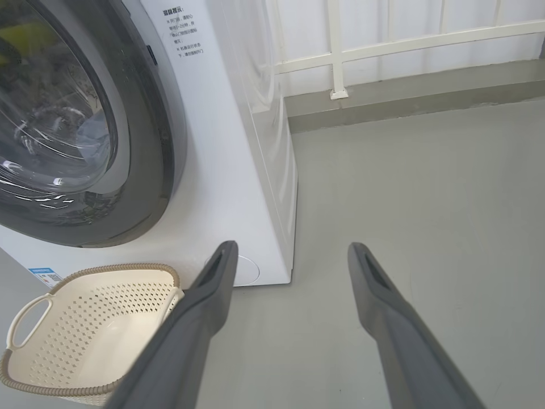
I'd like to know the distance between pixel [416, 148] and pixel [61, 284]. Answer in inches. roughly 36.9 in
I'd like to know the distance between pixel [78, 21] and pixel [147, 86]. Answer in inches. roughly 3.1 in
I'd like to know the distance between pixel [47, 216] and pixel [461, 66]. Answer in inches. roughly 53.2 in
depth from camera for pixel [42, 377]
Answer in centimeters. The camera is 45.5 cm from pixel [42, 377].
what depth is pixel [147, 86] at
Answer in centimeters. 29.0 cm, roughly.
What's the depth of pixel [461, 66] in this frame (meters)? Close to 1.018 m.
